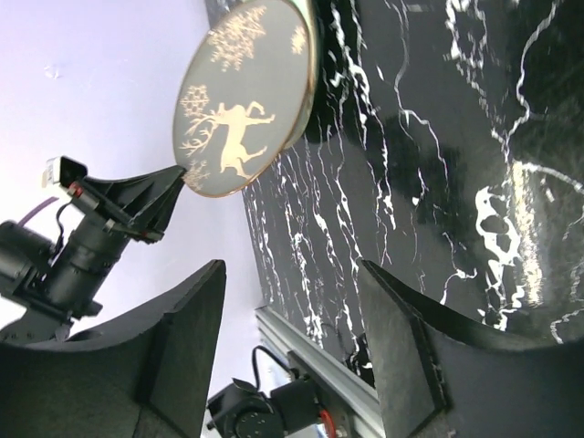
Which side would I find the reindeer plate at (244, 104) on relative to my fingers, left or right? Left, no doubt.
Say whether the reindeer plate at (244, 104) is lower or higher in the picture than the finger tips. The reindeer plate at (244, 104) is higher in the picture.
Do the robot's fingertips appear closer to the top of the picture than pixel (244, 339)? Yes.
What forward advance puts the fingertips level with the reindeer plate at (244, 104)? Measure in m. 0.261 m in the pointing direction.
